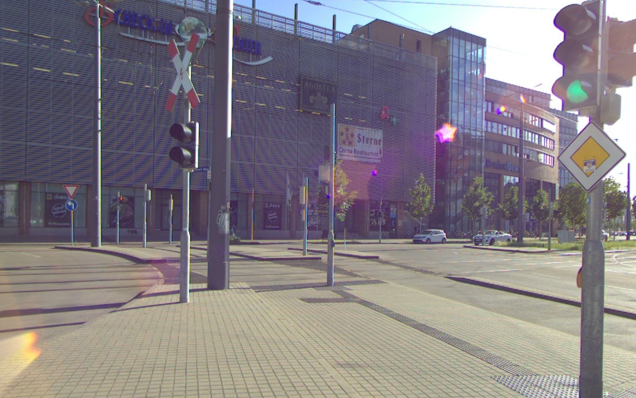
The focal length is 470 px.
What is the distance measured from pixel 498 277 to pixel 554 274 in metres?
3.08

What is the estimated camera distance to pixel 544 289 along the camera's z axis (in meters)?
11.3

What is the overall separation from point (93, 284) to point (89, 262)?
17.0 ft

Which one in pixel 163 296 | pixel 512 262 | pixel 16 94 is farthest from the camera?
pixel 16 94

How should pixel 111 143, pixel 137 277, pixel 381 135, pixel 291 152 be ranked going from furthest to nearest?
pixel 381 135 → pixel 291 152 → pixel 111 143 → pixel 137 277

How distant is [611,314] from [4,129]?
1670 inches

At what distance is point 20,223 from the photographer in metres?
37.7

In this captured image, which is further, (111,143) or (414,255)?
(111,143)

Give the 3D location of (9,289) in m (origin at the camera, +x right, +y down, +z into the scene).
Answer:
(-6.45, 1.81, 9.29)

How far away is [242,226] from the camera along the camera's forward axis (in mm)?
49518

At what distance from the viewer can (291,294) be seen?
971cm

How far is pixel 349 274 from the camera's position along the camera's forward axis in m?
14.4

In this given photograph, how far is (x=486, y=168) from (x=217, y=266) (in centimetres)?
7792

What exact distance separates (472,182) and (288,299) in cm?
5382

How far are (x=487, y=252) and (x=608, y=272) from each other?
10.6 meters

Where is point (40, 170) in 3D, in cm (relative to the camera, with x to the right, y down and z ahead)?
(-2352, -236, 3823)

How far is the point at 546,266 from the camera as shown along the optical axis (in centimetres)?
1986

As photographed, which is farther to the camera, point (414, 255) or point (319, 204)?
point (319, 204)

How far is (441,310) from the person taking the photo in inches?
329

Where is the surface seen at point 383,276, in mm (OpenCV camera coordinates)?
(1906, 2219, 14125)

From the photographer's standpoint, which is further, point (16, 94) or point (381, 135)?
point (381, 135)

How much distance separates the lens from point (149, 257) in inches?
664

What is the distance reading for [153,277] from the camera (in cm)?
1214
